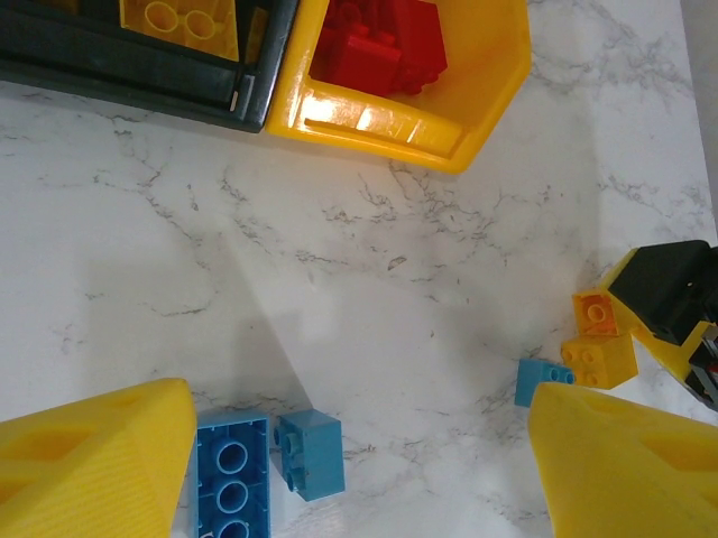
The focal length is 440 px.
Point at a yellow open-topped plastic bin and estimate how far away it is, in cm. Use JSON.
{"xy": [438, 129], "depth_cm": 23.2}
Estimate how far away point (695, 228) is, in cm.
44.4
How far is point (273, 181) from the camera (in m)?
0.230
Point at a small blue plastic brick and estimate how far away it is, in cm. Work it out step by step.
Pixel: (307, 436)
Opposite edges: (304, 412), (318, 498)
Apparent size = sqrt((318 - 304)^2 + (498 - 412)^2) = 87 px
Actual size: about 3.8 cm
Distance from the camera = focal length * actual size / apparent size = 440 * 3.8 / 87 = 19.2 cm
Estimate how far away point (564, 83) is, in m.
0.362
